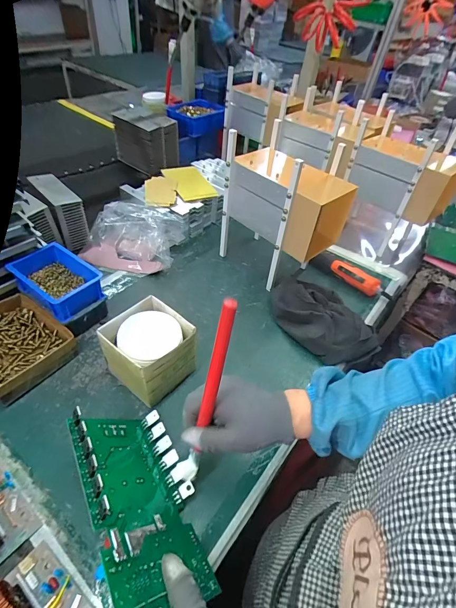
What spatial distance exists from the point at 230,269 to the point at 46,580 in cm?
61.0

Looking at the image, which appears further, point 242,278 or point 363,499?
point 242,278

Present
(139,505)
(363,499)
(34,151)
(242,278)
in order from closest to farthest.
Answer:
(363,499) < (139,505) < (242,278) < (34,151)

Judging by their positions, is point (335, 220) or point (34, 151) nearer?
point (335, 220)

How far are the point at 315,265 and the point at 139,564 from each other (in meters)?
0.67

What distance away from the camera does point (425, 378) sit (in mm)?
336

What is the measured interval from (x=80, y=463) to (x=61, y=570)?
0.12 metres

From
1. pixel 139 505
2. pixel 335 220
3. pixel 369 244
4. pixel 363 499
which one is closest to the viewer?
pixel 363 499

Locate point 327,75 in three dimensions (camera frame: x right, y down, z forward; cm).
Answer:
(55.6, -127.5, 178.0)

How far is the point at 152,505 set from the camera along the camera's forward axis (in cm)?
37.7

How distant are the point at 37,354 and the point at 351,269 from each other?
2.185 feet

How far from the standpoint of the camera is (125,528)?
1.092 ft

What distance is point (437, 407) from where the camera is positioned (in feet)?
0.70

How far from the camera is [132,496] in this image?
14.52 inches

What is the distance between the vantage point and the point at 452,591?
14.2 cm

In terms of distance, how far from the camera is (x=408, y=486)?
0.634ft

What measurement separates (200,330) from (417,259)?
0.65 m

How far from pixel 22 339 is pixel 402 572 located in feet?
2.00

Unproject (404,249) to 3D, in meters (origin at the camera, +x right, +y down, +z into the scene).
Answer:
(0.531, -0.165, 0.962)

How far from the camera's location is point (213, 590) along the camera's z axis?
1.110 ft

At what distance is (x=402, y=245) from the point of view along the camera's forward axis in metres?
0.94

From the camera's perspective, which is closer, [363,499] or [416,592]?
[416,592]

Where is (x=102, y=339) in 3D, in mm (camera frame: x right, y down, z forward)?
(-181, 51, 458)
